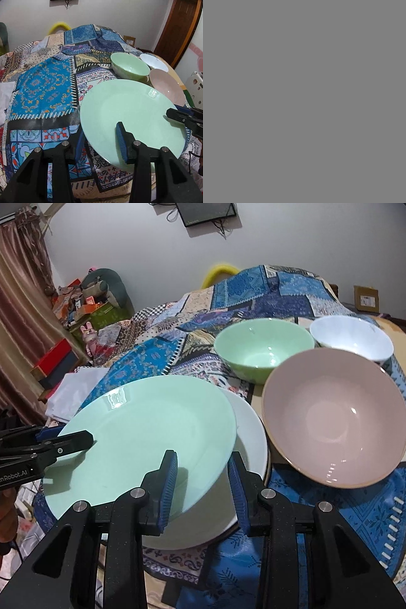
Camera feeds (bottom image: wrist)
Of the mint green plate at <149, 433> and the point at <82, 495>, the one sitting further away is the mint green plate at <149, 433>.
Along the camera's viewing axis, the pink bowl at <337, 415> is 0.184 metres out.
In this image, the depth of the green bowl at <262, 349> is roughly 0.308 metres.
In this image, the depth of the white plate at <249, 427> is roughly 0.185 metres.
